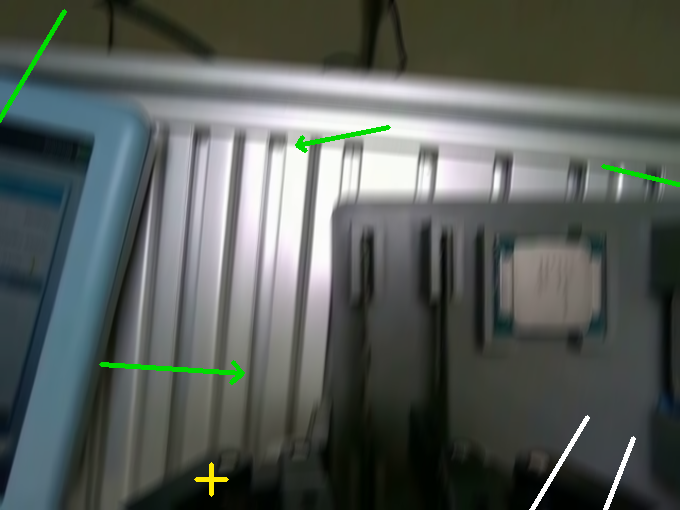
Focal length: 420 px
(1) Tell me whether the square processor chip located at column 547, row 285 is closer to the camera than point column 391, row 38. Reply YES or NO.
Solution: YES
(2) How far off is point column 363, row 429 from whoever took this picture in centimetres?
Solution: About 20.9 centimeters
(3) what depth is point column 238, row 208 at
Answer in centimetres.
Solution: About 21.7 centimeters
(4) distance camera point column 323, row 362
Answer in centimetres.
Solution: About 21.7 centimeters
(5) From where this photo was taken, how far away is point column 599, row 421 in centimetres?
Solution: About 20.9 centimeters
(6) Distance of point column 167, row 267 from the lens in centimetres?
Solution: About 21.7 centimeters
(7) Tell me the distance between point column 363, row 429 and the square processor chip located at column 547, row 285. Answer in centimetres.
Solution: About 11.4 centimeters
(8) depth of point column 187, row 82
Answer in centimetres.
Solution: About 21.6 centimeters
